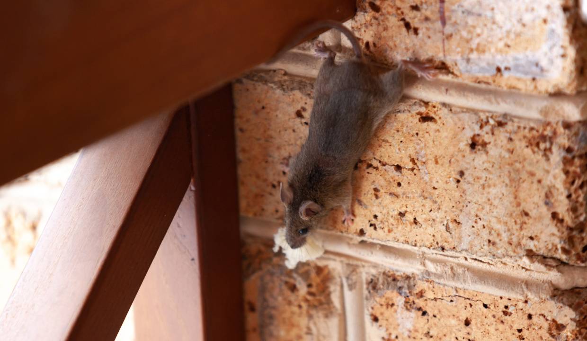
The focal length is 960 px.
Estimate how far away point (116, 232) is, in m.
0.410
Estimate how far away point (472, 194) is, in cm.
41.9
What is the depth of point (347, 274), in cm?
47.1
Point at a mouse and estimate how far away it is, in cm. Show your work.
Position in the image: (337, 133)
Edges: (293, 247), (360, 47)
Size in pixels = sqrt((360 - 293)^2 + (247 - 47)^2) = 211 px
Physical size ≈ 10.0 cm
Depth = focal length * physical size / size in pixels = 960 * 10.0 / 211 = 45.5 cm
